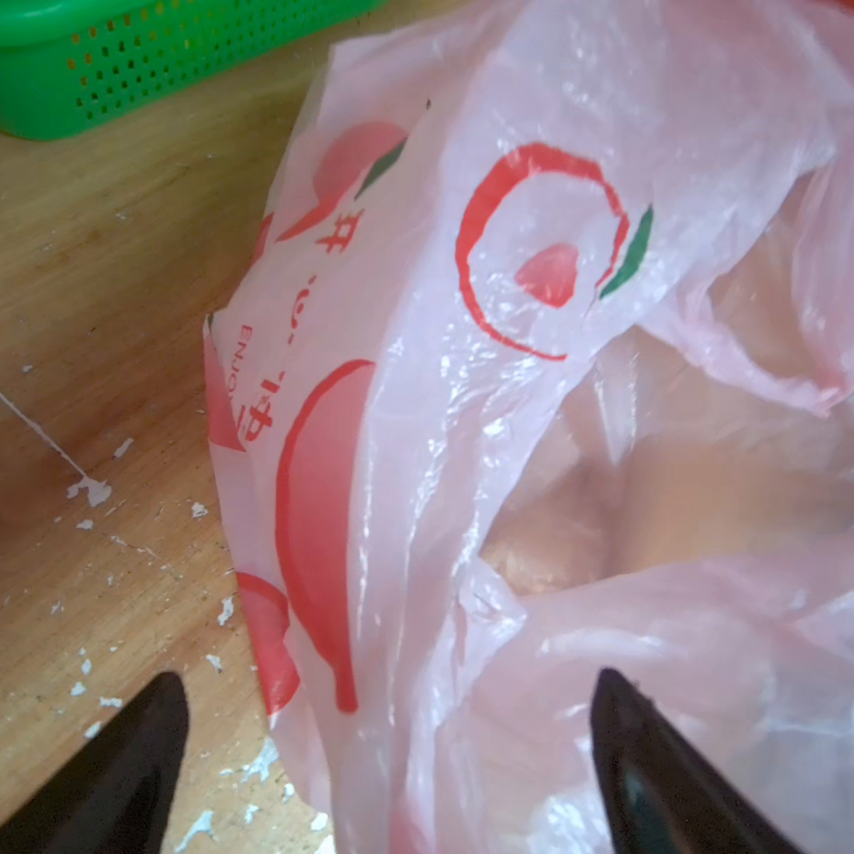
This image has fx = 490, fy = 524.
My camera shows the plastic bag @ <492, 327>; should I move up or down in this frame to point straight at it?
up

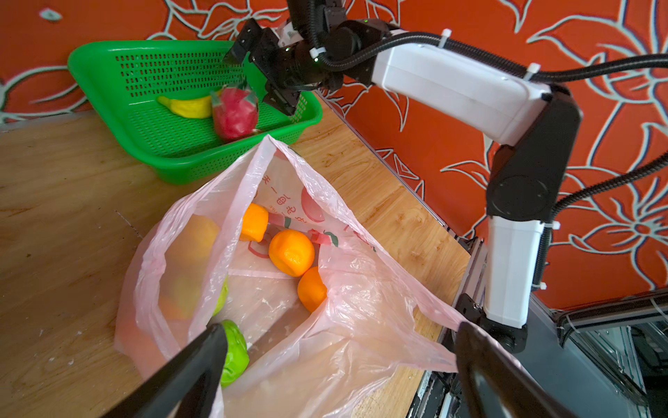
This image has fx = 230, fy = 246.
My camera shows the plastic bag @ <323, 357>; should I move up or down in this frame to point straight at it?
down

